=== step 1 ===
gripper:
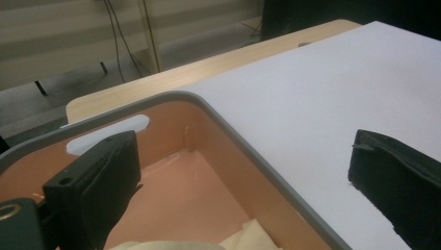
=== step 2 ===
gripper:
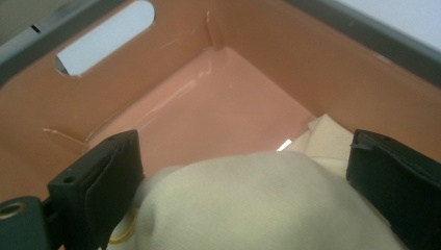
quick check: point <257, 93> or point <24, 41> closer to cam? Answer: Point <24, 41>.
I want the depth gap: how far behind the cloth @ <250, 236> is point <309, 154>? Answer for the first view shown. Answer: 8.7 centimetres.
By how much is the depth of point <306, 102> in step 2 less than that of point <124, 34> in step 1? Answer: 110.3 centimetres.
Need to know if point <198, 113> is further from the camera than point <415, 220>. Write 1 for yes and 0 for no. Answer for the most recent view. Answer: 1
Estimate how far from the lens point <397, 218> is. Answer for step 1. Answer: 7.1 centimetres.
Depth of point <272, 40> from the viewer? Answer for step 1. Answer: 58.6 centimetres.
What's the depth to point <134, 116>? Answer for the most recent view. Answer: 21.2 centimetres.
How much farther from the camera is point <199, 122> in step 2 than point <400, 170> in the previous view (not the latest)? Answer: 13.1 centimetres.
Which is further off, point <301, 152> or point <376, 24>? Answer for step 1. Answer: Point <376, 24>.
